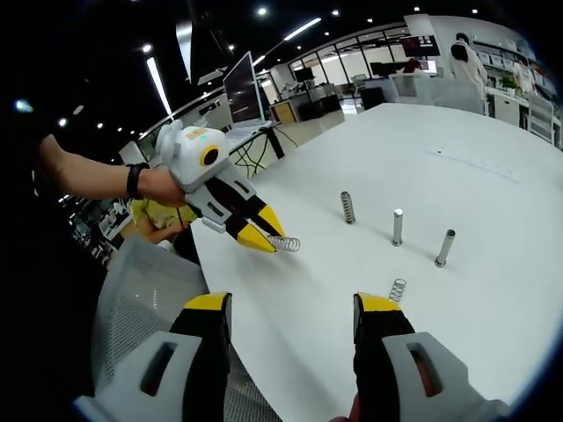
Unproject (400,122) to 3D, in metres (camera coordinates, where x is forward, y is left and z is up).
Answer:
(0.569, -0.434, 0.359)

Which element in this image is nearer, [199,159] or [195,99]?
[199,159]

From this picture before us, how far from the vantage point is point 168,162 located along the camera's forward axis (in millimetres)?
174

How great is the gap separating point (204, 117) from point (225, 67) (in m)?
1.708

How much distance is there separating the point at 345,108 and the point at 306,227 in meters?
5.133

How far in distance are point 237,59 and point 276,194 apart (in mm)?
5551

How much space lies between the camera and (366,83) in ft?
11.790

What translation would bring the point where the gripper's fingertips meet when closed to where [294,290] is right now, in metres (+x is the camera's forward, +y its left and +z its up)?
(0.119, -0.003, -0.044)

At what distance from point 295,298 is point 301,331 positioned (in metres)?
0.049

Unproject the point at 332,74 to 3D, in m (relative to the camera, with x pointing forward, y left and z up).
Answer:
(4.407, -1.329, 4.288)

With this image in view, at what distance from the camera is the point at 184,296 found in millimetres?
295

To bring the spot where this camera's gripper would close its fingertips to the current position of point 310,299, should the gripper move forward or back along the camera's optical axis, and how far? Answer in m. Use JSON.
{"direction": "forward", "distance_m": 0.099}

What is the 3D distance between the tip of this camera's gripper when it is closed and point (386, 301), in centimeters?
6.5

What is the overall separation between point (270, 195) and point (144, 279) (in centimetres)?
35.3

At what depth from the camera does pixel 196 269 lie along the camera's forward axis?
0.364 m

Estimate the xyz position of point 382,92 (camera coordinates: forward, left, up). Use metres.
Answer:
(3.283, -2.170, 2.852)

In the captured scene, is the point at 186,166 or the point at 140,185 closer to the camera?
the point at 186,166

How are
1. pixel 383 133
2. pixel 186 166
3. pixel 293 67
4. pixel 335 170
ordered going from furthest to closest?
1. pixel 293 67
2. pixel 383 133
3. pixel 335 170
4. pixel 186 166

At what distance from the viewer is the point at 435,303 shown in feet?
0.479

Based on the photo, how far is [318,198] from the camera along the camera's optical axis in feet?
1.274

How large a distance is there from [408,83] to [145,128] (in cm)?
648.3

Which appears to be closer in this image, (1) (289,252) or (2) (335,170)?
(1) (289,252)

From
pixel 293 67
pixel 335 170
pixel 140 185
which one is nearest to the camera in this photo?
pixel 140 185

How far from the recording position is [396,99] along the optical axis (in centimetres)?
168.4

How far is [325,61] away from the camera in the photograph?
4219 millimetres

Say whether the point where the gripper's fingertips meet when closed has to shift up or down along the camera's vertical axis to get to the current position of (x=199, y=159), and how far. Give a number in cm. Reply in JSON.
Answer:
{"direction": "up", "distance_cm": 12.2}

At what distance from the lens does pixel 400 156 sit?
1.290ft
